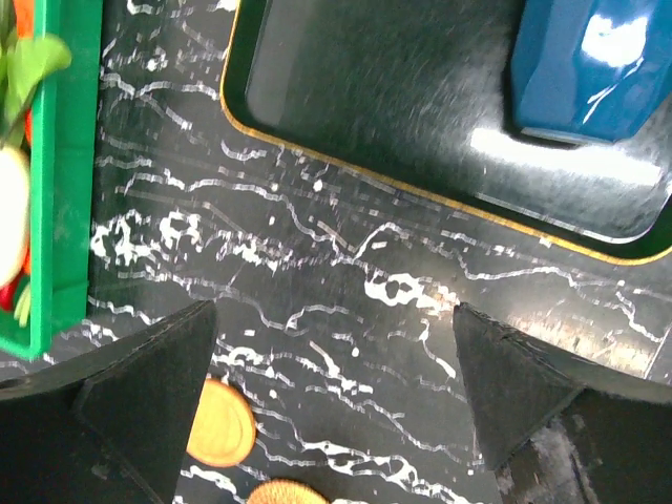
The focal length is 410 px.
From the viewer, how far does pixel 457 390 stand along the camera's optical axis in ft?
1.04

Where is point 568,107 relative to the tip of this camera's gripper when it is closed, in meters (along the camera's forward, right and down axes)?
(0.047, 0.114, -0.091)

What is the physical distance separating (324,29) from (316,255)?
0.16 m

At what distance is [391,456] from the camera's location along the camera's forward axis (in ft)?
1.13

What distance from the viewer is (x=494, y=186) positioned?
276 mm

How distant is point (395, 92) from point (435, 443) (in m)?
0.27

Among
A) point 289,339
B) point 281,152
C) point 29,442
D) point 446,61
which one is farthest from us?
point 289,339

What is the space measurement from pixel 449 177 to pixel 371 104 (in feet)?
0.25

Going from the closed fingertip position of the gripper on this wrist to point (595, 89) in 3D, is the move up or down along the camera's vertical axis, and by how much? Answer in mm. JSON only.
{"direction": "up", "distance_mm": 96}

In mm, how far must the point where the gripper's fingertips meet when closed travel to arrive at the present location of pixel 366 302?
176

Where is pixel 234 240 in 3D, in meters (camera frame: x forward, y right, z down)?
(0.345, -0.086, -0.013)

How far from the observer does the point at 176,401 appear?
0.374ft

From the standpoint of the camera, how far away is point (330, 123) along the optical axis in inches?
11.76

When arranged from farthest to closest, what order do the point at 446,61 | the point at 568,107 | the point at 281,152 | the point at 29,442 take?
the point at 281,152 > the point at 446,61 > the point at 568,107 > the point at 29,442

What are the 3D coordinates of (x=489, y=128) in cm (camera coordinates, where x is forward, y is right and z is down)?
(26.9, 10.1, -8.4)

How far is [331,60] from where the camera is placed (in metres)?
0.29

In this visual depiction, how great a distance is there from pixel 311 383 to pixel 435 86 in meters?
0.25

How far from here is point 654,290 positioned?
10.39 inches

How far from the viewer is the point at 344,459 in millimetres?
358

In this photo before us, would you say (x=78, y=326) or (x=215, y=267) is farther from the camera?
(x=78, y=326)

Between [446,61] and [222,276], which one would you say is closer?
[446,61]

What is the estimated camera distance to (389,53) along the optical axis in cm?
27.8

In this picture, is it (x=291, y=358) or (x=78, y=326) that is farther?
(x=78, y=326)

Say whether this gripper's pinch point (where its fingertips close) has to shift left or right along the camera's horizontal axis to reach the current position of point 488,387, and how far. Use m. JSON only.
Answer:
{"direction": "right", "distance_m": 0.043}

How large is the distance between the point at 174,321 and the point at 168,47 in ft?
0.97

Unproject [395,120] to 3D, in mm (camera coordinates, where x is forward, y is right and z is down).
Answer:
(286, 40, -95)

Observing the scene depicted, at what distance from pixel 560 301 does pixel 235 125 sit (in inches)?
10.33
